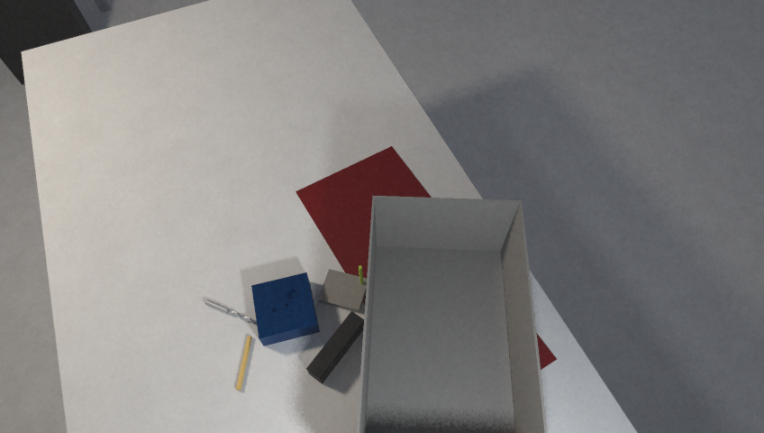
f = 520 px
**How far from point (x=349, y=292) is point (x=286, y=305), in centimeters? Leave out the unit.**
10.3

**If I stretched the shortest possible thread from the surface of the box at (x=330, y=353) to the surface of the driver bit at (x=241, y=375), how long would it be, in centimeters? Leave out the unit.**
9.8

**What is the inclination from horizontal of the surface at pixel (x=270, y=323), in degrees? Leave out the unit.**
0

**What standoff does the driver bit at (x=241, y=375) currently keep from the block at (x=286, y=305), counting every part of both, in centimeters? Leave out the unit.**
1.5

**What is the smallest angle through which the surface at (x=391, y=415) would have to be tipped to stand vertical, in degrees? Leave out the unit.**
90

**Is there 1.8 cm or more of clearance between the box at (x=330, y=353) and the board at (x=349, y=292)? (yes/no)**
No.

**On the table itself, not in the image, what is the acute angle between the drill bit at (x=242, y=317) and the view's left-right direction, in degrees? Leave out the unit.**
23

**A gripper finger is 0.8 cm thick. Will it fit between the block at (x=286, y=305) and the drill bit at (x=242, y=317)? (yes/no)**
No.

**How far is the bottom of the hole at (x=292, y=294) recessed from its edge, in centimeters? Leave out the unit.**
0.5

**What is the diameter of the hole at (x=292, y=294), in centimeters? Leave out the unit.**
1.7

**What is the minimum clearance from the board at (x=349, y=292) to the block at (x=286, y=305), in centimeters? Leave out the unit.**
0.7

